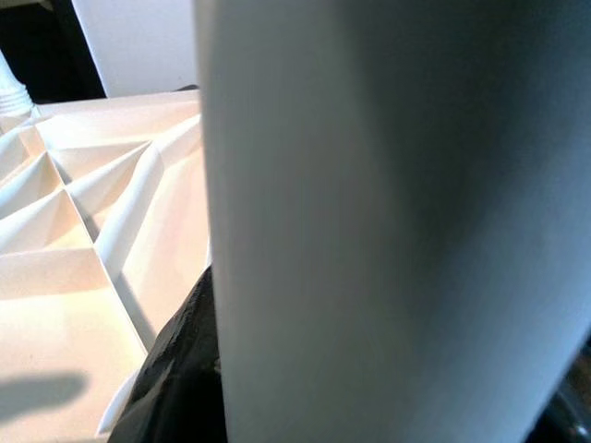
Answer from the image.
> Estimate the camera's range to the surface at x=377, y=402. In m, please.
0.061 m
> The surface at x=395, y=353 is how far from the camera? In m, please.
0.058 m
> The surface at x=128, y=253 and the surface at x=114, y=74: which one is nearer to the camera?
the surface at x=128, y=253
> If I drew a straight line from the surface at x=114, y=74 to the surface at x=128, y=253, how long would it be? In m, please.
0.544 m
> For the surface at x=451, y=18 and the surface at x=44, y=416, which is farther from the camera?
the surface at x=44, y=416
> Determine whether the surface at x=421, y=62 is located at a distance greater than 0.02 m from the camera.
yes
